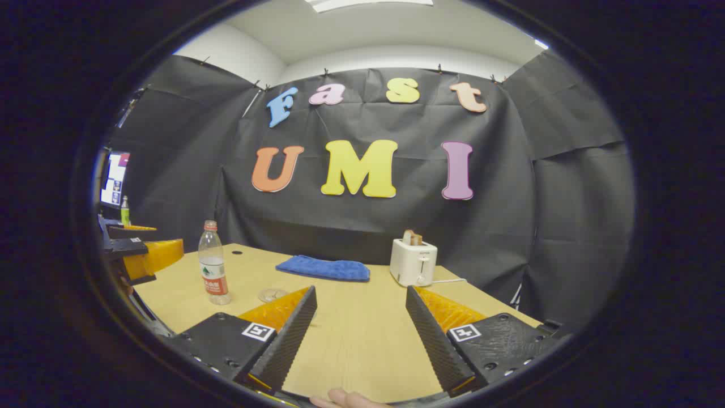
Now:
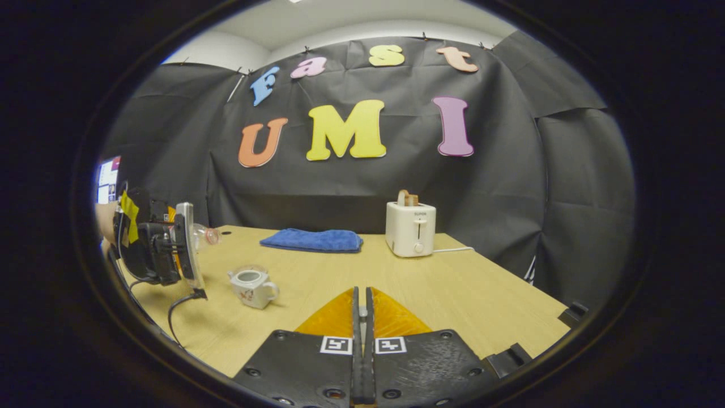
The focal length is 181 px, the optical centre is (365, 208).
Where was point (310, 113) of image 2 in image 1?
[327, 146]
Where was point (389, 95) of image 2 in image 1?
[403, 135]
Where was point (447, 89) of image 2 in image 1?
[456, 131]
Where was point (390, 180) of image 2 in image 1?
[397, 219]
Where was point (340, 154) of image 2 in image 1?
[353, 191]
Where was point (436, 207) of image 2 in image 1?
[437, 247]
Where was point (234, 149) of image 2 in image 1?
[248, 170]
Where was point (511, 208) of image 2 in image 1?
[502, 244]
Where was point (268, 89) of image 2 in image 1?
[286, 112]
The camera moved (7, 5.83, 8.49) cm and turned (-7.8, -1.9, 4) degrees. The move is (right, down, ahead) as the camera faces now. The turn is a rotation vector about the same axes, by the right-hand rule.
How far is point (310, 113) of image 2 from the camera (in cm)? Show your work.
Match in image 1: (327, 146)
Lens distortion: too large to triangulate
Estimated depth ≈ 75.8 cm
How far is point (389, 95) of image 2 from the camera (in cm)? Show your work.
Match in image 1: (403, 135)
Lens distortion: too large to triangulate
Estimated depth ≈ 67.8 cm
